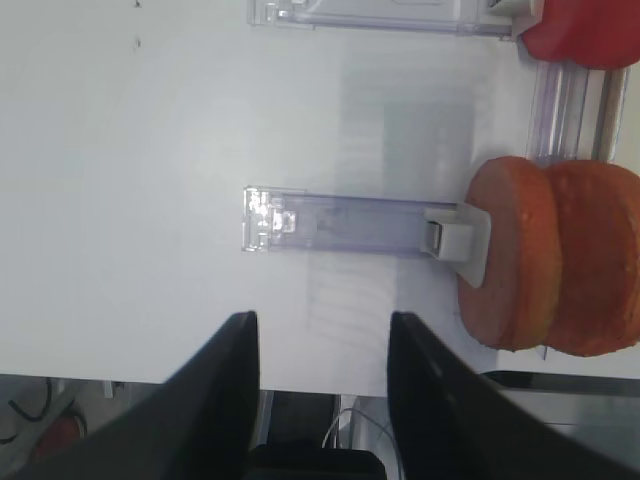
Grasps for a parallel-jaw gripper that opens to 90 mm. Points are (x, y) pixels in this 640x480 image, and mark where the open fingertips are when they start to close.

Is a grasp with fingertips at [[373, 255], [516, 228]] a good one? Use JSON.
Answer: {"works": false, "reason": "finger_hits_object"}

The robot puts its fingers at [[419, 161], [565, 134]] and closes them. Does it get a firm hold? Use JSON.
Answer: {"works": false, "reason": "misses"}

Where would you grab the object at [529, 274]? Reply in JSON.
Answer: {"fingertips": [[438, 281], [581, 257]]}

